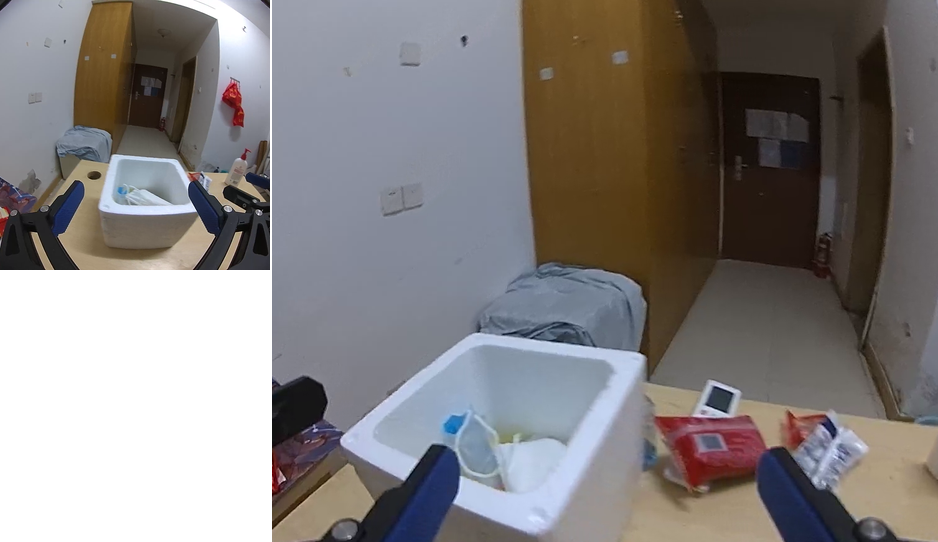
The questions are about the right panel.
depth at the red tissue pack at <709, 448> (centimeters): 33
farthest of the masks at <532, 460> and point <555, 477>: masks at <532, 460>
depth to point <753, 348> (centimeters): 217
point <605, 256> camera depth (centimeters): 178
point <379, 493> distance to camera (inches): 8
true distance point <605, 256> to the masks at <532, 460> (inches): 60
